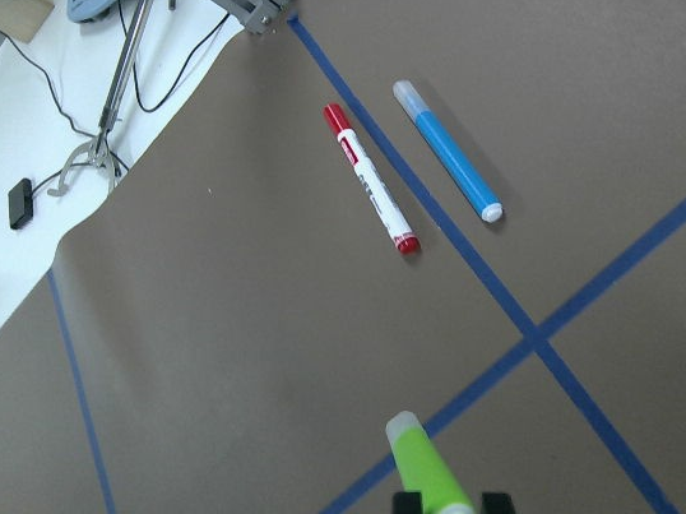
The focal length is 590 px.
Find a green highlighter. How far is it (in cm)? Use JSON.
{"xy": [427, 475], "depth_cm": 17.6}
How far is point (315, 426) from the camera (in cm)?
42.7
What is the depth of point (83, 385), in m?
0.58
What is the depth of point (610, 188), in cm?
35.7
